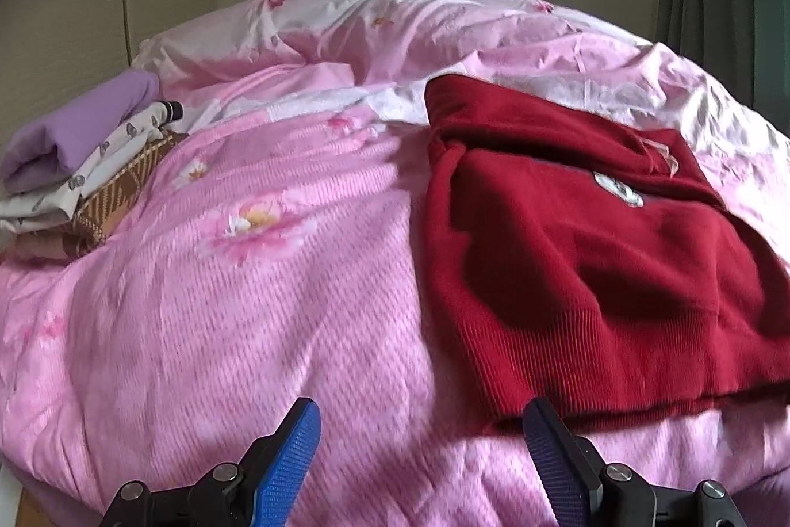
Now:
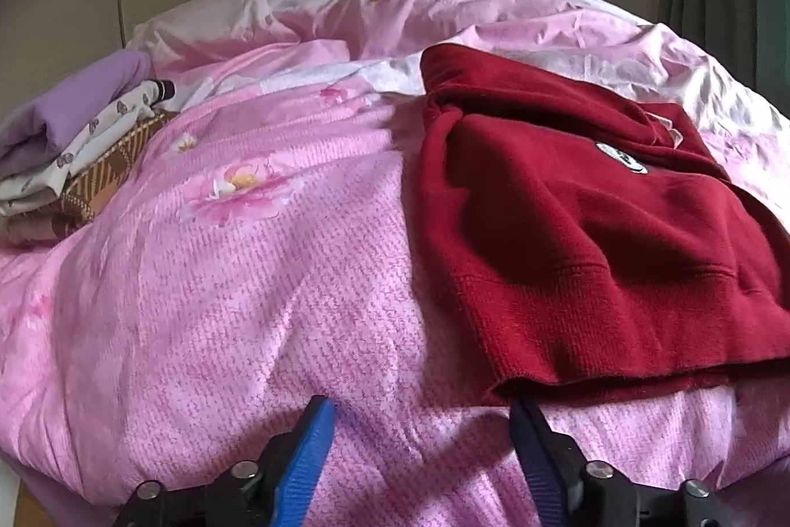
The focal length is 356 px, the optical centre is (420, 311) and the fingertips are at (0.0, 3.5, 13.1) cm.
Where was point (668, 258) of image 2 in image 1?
[657, 297]
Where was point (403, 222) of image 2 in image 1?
[412, 267]
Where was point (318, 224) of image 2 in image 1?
[332, 267]
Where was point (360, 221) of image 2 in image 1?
[372, 265]
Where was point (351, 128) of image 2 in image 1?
[359, 163]
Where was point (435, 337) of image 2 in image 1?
[442, 378]
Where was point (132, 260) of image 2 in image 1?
[152, 293]
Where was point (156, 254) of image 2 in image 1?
[177, 290]
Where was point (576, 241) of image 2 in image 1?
[570, 288]
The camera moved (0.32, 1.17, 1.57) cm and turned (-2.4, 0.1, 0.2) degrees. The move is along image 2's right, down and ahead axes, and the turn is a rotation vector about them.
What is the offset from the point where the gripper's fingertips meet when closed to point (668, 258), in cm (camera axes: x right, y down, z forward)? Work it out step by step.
In image 1: (657, 297)
Lens distortion: too large to triangulate
Depth by eye ≈ 13.9 cm
Right of the camera ≈ 12.0 cm
Down from the camera ≈ -2.6 cm
From the fingertips = (right, down, depth) − fingertips = (12.0, -2.6, 13.9) − (0.0, 3.5, 13.1) = (12.0, -6.1, 0.8) cm
If I closed now, would that point be between the fingertips? no
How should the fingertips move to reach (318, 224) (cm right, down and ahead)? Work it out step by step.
In image 1: (332, 267)
Lens distortion: too large to triangulate
Depth by eye ≈ 16.0 cm
Right of the camera ≈ -4.8 cm
Down from the camera ≈ -4.1 cm
From the fingertips = (right, down, depth) − fingertips = (-4.8, -4.1, 16.0) − (0.0, 3.5, 13.1) = (-4.8, -7.6, 2.9) cm
If I closed now, would that point be between the fingertips? no
